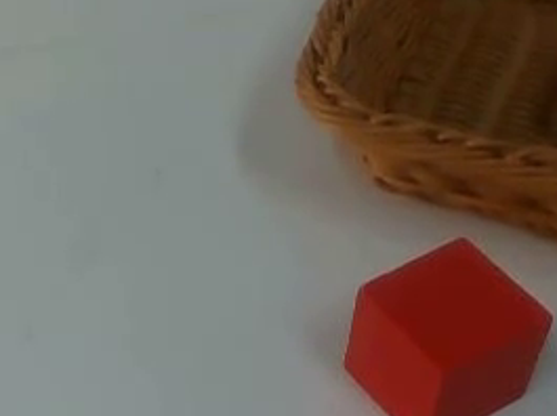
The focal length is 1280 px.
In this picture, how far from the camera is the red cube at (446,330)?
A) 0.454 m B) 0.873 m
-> A
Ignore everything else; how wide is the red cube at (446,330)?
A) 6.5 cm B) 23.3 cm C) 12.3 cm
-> A
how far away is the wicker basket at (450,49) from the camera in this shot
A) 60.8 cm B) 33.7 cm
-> A
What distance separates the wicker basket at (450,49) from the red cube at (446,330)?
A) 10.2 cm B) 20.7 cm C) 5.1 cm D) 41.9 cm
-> B
